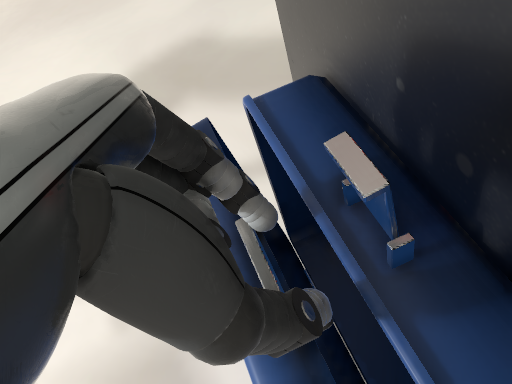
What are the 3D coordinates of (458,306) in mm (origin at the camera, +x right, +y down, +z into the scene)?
(74, 42, 158)

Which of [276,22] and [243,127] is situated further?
[276,22]

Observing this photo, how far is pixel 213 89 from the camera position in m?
0.657

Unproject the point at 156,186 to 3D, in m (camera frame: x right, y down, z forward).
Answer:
(-0.021, -0.001, 0.091)

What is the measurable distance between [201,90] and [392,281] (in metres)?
0.546

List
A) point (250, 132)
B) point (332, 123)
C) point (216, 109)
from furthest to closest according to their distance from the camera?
point (216, 109) > point (250, 132) > point (332, 123)

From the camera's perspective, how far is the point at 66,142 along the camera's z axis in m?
0.085

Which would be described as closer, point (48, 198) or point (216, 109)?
point (48, 198)

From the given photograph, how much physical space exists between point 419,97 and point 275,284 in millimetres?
94

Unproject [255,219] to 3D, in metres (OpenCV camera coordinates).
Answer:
(0.000, 0.012, 0.187)

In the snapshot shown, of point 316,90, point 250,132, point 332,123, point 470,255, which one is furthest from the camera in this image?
point 250,132

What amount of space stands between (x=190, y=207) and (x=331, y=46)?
0.177m

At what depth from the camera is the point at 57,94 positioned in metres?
0.099

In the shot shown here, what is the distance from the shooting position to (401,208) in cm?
18.9

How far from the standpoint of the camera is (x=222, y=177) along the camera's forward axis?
0.174m

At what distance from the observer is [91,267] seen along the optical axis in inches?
3.22

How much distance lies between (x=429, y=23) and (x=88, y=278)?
132mm

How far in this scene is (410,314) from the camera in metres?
0.160

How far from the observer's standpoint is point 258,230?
19.1 cm

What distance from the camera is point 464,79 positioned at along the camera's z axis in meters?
0.141

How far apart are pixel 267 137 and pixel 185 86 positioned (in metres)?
0.481

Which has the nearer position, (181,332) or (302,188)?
(181,332)
